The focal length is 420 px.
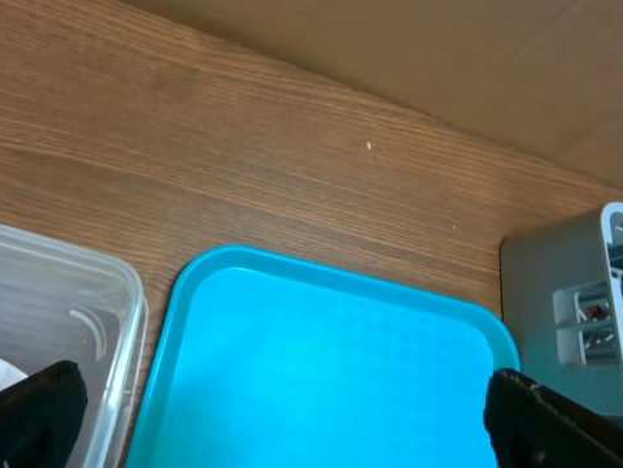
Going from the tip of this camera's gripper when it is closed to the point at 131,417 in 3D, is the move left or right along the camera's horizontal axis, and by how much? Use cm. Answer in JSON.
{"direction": "left", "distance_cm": 11.4}

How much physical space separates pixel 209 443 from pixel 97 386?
0.09m

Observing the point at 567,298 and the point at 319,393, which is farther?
the point at 567,298

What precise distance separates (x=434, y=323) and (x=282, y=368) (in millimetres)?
145

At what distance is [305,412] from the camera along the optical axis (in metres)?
0.32

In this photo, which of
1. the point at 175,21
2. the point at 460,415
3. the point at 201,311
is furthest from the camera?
the point at 175,21

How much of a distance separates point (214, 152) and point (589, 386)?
0.34 m

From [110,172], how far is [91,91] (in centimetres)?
7.6

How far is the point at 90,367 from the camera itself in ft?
0.89

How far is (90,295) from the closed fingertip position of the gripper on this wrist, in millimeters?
237

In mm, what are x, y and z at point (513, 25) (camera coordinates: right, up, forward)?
(165, 170, 353)

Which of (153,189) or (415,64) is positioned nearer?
(153,189)

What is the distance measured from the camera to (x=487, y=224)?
0.45 meters

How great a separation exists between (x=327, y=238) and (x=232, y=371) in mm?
138

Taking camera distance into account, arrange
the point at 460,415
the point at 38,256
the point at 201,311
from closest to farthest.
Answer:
the point at 38,256 → the point at 201,311 → the point at 460,415

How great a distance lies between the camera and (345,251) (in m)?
0.38

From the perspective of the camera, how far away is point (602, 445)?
65 millimetres

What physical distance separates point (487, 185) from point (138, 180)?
354mm

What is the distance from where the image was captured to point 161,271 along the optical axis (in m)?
0.31

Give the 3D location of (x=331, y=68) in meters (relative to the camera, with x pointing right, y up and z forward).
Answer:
(0.020, 0.165, 0.423)

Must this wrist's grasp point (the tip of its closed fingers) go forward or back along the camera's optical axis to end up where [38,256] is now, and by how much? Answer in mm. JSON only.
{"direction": "forward", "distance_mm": 109}

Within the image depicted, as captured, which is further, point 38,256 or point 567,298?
point 567,298

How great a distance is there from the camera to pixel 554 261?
379 mm

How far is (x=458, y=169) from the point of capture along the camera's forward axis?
0.46 metres

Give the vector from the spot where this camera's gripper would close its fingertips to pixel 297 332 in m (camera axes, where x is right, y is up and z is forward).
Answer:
(-0.004, -0.044, 0.239)

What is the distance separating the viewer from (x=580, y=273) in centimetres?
35.3

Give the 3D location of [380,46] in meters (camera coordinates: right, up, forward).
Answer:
(0.063, 0.172, 0.390)
